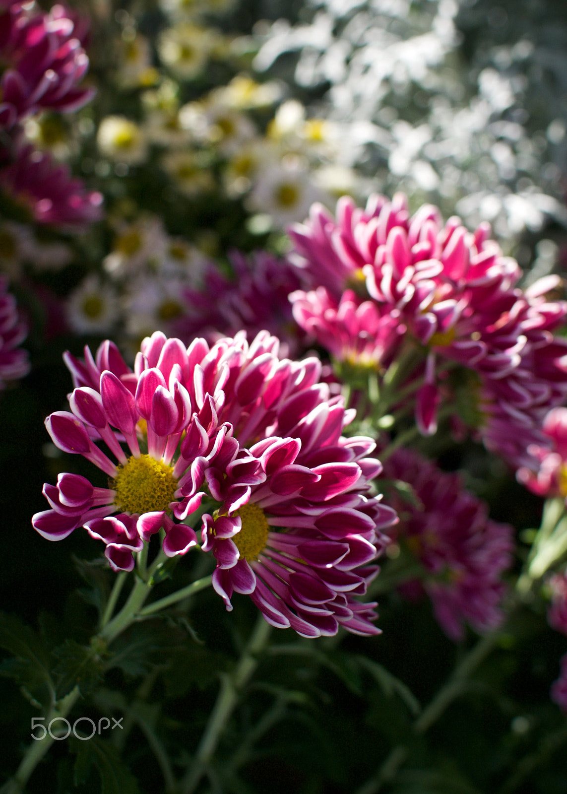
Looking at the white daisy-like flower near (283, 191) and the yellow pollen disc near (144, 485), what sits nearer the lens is the yellow pollen disc.
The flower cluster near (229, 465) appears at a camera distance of 182 mm.
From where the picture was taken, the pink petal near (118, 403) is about 192 mm away.
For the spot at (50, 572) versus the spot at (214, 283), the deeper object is the spot at (214, 283).
